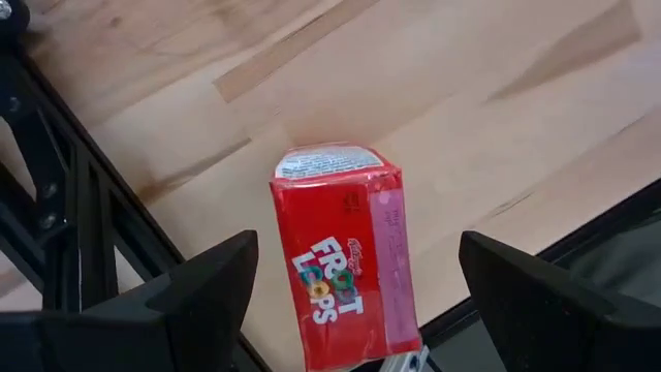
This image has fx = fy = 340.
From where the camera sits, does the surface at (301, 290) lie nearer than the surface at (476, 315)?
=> Yes.
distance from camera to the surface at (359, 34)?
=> 21.4 centimetres.
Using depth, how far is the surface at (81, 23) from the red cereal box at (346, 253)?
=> 21.1 centimetres.
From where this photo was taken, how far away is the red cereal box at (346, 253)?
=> 11.0 centimetres.
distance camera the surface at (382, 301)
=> 11.5 centimetres.
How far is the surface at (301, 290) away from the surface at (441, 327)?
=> 19.3 centimetres.
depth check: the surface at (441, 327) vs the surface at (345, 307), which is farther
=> The surface at (441, 327).
